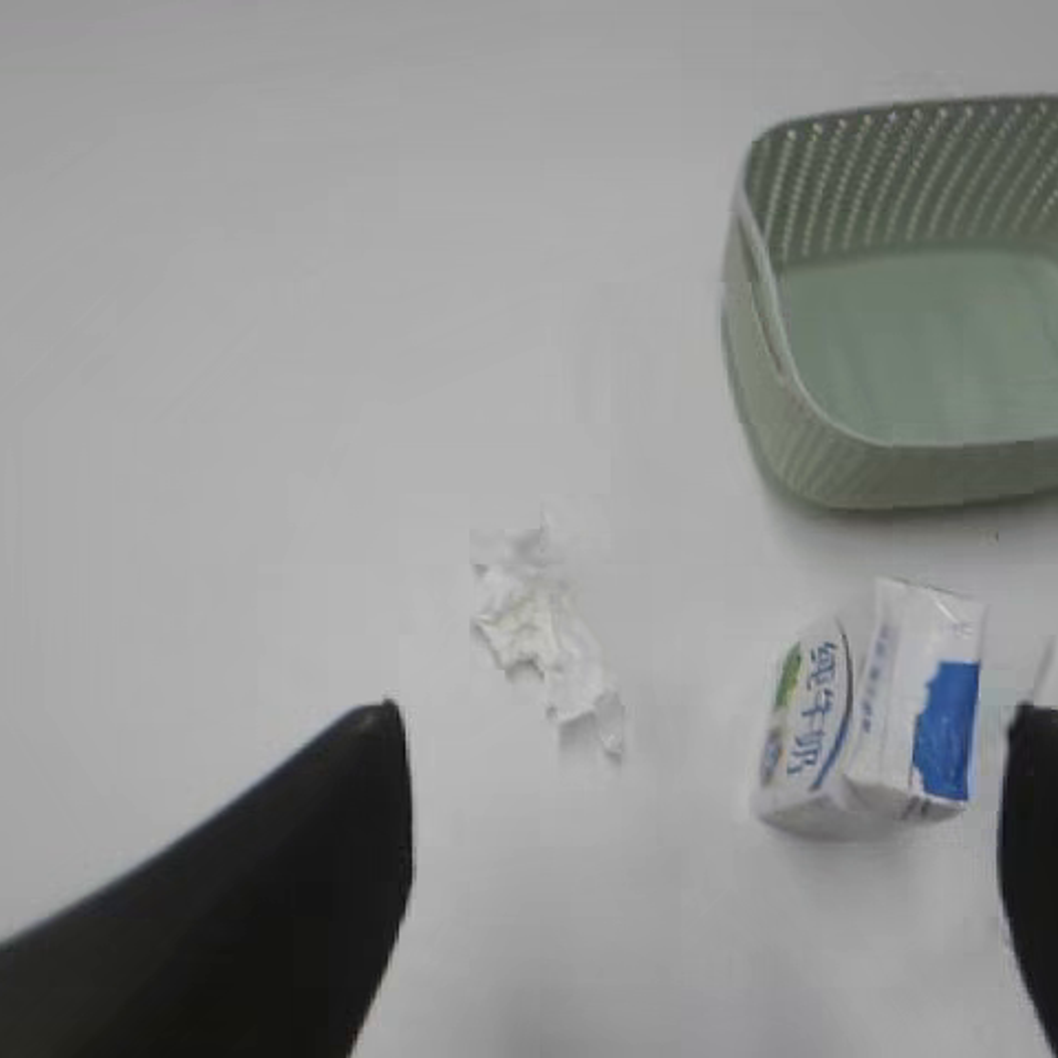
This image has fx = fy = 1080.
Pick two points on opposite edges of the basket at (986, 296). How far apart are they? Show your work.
True size ≈ 16.3 cm
Edge pixels: (995, 100), (1022, 491)
Size in the image = sqrt((1022 - 995)^2 + (491 - 100)^2) = 392 px
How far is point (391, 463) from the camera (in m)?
0.438
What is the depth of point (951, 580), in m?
0.456
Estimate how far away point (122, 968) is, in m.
0.070
